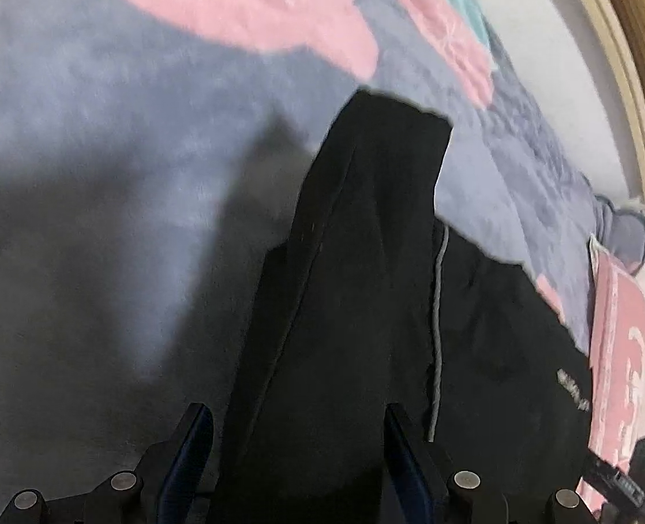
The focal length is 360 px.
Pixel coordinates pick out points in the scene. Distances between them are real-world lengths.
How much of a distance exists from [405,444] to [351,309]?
4.7 centimetres

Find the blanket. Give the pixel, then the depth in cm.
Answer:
[18, 183], 9.3 cm

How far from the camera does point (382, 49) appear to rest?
0.271 metres

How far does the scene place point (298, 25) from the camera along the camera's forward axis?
0.206m

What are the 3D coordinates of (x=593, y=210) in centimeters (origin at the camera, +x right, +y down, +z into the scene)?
(72.3, -17.0, 74.9)

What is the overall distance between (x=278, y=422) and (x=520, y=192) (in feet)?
1.588

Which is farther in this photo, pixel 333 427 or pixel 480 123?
pixel 480 123

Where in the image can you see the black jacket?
[491, 327]

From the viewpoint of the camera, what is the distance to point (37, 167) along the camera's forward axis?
9.8 centimetres

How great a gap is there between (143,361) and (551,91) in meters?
0.832

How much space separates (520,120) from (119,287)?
0.626 metres

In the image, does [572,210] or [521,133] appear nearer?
[521,133]

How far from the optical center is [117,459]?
0.313 feet

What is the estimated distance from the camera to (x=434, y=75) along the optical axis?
1.074 ft

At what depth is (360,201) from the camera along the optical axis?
137 mm

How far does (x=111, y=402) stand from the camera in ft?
0.329

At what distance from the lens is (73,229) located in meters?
0.105

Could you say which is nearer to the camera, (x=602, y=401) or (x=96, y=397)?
(x=96, y=397)

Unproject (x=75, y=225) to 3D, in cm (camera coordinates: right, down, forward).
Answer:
(-8.7, -1.7, 10.6)
